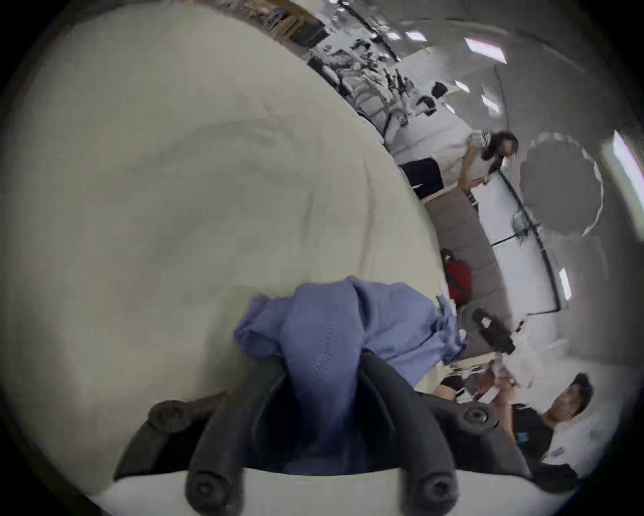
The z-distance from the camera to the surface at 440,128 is 250 cm.
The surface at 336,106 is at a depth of 46 cm.
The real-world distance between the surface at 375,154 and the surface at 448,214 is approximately 92 cm.
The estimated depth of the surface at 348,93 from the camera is 333 cm.
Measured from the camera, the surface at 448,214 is 112 cm away.
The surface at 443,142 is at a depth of 240 cm.
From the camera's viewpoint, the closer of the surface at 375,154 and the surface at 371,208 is the surface at 371,208.
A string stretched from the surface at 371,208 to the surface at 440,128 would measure 381 cm.
